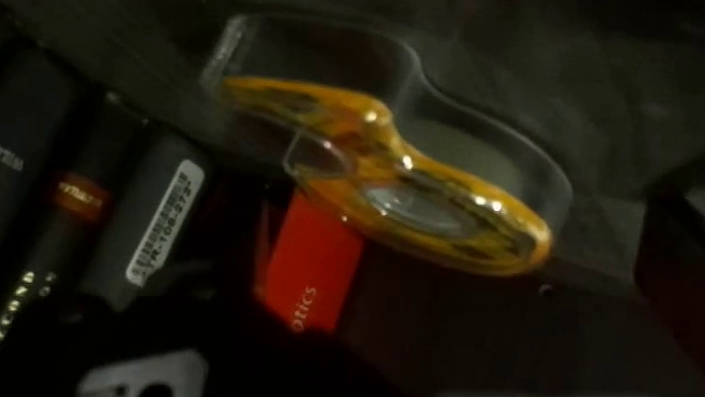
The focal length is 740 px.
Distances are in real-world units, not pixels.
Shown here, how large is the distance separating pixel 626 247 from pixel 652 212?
0.032 m

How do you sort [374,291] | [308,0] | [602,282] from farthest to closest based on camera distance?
[374,291] > [602,282] > [308,0]

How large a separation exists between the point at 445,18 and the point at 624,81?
31 millimetres

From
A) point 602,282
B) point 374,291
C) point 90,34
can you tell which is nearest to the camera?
point 90,34

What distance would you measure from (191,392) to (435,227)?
0.248ft

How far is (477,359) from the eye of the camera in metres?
0.253

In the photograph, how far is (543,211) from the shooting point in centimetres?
16.1

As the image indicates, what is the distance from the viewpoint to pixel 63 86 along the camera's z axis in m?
0.220

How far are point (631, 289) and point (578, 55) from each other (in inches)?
5.00

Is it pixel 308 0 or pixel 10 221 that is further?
pixel 10 221

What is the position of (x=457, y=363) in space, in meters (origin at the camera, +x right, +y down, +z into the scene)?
(0.035, 0.055, 0.256)

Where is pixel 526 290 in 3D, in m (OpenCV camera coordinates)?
(0.058, 0.030, 0.253)

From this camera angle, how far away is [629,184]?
0.516 feet

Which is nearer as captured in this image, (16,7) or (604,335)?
(16,7)

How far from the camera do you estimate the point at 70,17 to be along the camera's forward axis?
18.6 cm

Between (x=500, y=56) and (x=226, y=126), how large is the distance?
0.113 meters

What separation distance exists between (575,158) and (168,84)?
113 millimetres

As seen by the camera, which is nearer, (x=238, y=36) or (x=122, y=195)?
(x=238, y=36)

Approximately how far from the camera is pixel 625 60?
0.380 feet

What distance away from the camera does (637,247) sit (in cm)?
17.5

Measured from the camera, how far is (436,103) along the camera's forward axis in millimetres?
150

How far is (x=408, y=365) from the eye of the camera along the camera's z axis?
0.264 meters

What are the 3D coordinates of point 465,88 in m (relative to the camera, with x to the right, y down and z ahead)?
(0.022, -0.021, 0.144)
